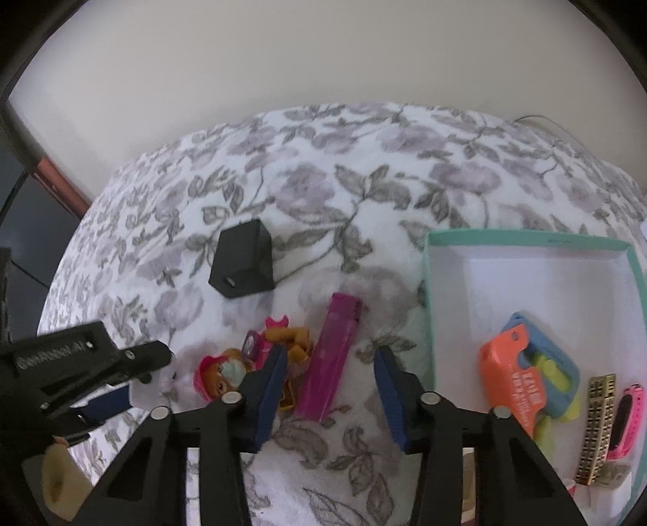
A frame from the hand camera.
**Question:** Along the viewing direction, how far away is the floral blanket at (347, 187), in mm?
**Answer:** around 209 millimetres

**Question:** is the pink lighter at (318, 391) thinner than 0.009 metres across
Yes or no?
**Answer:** no

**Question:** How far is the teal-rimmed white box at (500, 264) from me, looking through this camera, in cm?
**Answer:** around 14.7 centimetres

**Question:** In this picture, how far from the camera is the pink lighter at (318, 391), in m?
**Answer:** around 0.137 metres

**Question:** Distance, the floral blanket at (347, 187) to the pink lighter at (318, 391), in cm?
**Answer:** around 16.8 centimetres

